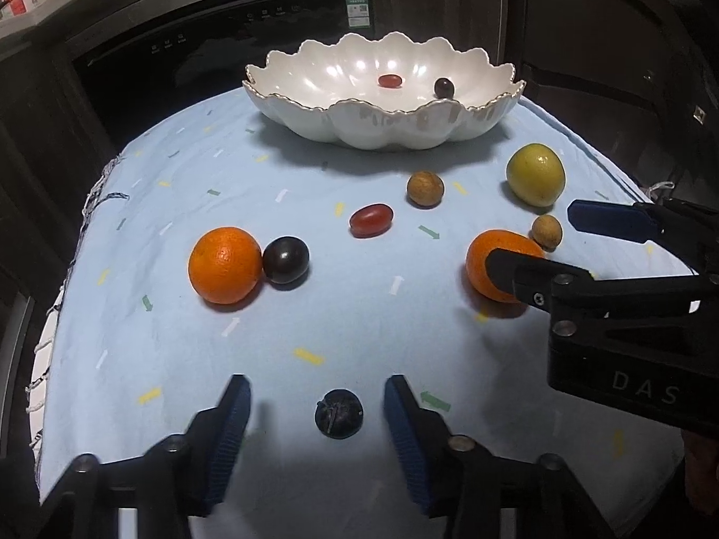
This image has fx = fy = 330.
Q: If the yellow-green fruit at column 535, row 173 slides left in the image, does the sideways gap between it and the red oval fruit at column 371, row 220 get smaller? Format: JSON
A: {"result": "yes"}
Q: From the camera's view, to catch the small dark round grape at column 287, row 253 before it topples sideways into the yellow-green fruit at column 535, row 173, put the support on its right or left side? Format: JSON
A: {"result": "right"}
